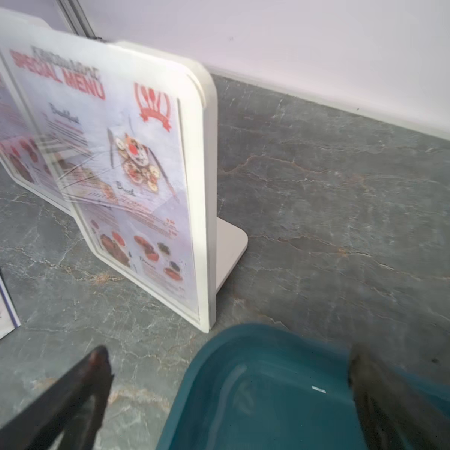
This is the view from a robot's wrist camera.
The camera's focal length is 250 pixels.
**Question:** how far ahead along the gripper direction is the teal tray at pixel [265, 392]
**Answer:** Approximately 6.9 centimeters.

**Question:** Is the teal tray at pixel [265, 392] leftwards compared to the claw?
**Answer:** No.

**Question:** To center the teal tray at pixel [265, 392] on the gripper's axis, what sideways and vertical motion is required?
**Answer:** 3.1 centimeters to the right; 13.3 centimeters down.

